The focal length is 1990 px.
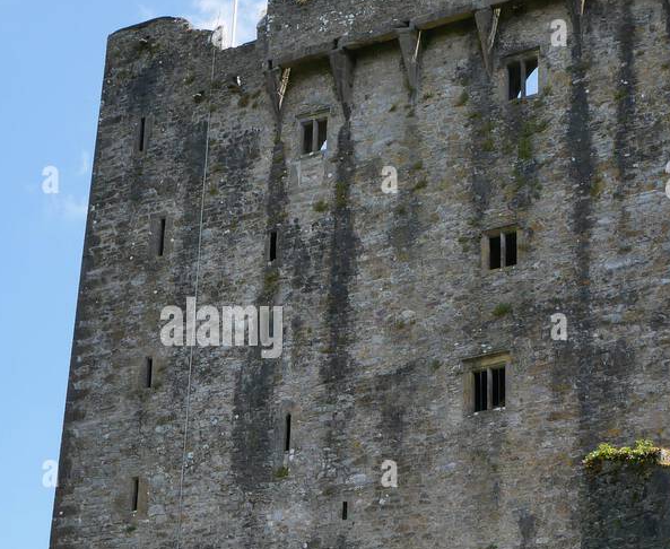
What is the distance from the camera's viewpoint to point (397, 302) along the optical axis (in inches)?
1506

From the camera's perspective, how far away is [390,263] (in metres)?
38.8

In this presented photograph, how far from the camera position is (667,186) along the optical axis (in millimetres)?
36599

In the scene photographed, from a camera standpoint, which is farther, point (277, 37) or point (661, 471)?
point (277, 37)

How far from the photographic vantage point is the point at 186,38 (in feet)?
146

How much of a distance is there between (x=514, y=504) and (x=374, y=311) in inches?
211

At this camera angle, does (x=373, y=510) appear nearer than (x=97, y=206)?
Yes

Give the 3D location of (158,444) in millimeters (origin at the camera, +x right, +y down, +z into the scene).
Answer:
(-3496, 3373, 39335)

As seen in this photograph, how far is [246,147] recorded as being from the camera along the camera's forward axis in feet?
138

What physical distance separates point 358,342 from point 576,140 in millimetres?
5593

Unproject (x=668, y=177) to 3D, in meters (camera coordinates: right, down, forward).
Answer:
(6.03, -1.74, 36.64)

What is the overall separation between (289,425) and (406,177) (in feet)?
18.0

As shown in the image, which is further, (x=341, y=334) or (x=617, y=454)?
(x=341, y=334)

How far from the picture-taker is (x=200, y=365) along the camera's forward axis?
39.8 metres

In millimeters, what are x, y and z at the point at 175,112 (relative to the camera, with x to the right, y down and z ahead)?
(-3467, -3526, 43435)

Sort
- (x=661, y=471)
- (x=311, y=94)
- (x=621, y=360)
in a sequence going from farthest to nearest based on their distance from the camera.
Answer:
(x=311, y=94) → (x=621, y=360) → (x=661, y=471)

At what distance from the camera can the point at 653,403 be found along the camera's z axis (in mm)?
34674

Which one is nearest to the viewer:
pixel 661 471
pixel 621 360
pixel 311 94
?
pixel 661 471

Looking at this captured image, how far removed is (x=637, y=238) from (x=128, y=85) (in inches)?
529

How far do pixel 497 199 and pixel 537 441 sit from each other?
5.22m

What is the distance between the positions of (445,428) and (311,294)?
455cm

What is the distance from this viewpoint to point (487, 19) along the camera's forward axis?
39.7 m

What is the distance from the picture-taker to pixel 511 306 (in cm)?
3698
